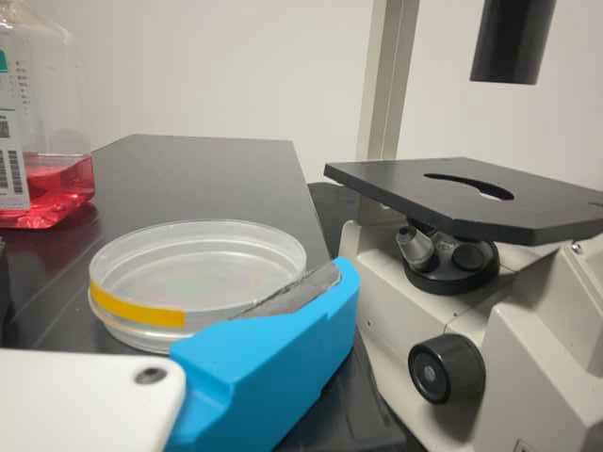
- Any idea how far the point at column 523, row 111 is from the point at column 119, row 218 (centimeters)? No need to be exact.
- Roughly 109 cm.
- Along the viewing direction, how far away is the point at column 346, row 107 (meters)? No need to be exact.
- Looks like 1.07 m.
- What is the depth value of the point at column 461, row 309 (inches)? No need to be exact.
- I'd estimate 13 in.
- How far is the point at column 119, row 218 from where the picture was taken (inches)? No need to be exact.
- Maybe 12 in.
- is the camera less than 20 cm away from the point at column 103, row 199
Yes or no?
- No.
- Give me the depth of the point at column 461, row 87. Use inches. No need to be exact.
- The camera is 42 in from the point at column 461, row 87.
